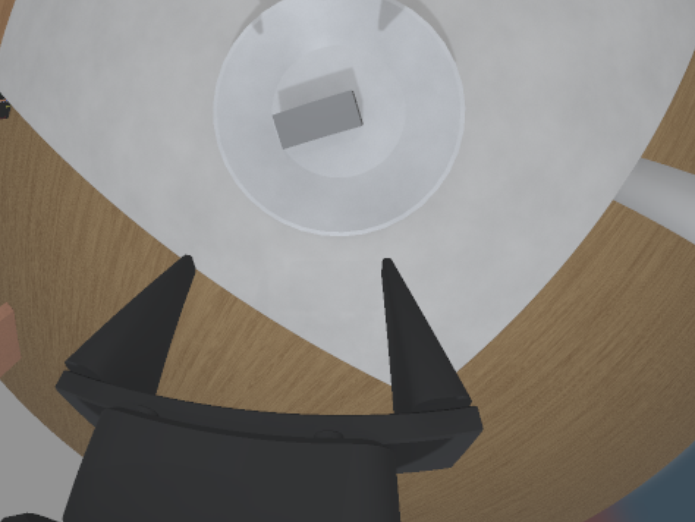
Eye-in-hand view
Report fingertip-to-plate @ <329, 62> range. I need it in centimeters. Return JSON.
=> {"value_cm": 15.8}
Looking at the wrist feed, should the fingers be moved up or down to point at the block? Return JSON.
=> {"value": "up"}
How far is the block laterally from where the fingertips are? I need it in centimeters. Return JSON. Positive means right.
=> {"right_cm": 0.3}
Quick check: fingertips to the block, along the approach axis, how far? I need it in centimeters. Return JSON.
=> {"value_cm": 12.1}
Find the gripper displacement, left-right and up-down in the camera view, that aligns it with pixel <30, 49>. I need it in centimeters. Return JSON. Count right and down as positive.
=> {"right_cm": -32.9, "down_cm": -11.7}
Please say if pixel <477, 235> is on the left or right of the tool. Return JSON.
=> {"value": "right"}
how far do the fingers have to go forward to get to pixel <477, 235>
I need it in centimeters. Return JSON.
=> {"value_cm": 11.7}
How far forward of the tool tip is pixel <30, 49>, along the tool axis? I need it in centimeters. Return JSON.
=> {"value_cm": 19.9}
